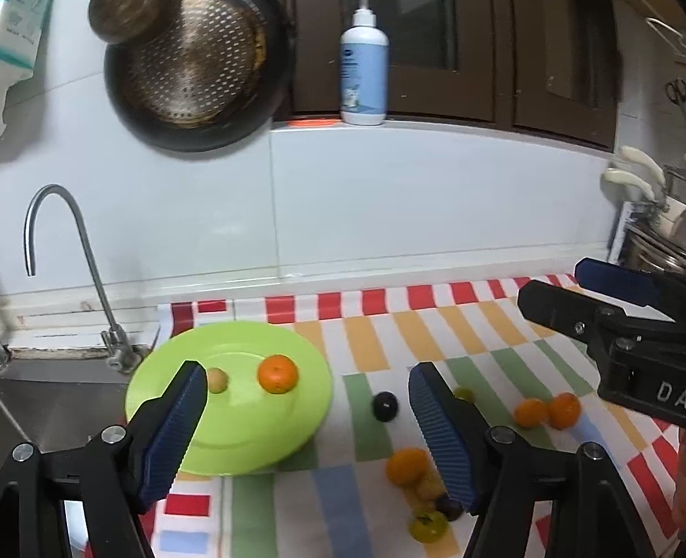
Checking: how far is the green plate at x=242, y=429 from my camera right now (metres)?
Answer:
Close to 0.297 m.
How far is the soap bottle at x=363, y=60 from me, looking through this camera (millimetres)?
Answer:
Roughly 362 mm from the viewpoint.
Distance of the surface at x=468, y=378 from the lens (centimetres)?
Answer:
36.8 cm, roughly.
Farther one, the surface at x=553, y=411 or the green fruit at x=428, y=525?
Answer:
The surface at x=553, y=411 is the more distant one.
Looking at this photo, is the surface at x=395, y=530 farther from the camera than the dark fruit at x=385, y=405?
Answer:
No
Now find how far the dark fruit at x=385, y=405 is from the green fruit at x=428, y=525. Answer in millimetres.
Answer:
129 mm or so.
